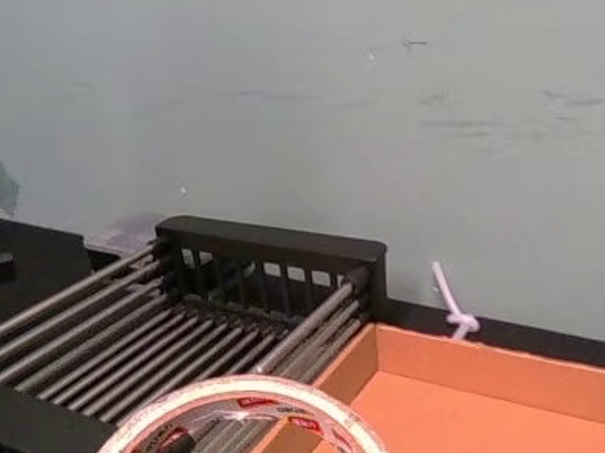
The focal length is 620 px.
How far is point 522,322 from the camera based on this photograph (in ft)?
1.628

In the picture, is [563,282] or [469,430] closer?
[469,430]

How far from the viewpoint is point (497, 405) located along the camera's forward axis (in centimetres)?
39.5

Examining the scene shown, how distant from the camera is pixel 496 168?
0.466 meters

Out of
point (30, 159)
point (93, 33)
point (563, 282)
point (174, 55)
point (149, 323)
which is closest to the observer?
point (563, 282)

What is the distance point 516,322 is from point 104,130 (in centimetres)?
49.1

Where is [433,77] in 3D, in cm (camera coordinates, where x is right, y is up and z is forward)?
(9.9, 11.2, 47.2)

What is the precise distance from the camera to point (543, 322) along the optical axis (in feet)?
1.591

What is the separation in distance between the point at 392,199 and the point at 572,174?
15.3cm

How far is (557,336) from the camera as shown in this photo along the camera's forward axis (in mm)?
465

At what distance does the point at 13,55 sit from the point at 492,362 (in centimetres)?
65.5

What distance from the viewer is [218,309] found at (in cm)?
54.1

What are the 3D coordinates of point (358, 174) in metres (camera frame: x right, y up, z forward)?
(0.049, 0.044, 0.544)

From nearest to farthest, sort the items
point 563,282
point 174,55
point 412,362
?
point 412,362, point 563,282, point 174,55

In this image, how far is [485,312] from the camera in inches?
20.19

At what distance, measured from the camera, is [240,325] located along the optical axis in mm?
518

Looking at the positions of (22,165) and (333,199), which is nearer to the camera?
(333,199)

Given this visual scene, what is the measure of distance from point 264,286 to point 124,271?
5.33 inches

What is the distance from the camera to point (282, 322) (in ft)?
1.652

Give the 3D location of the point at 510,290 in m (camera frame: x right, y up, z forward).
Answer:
(0.171, -0.053, 0.492)

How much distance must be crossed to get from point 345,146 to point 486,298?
178 mm

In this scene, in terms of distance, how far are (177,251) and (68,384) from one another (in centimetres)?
13.9
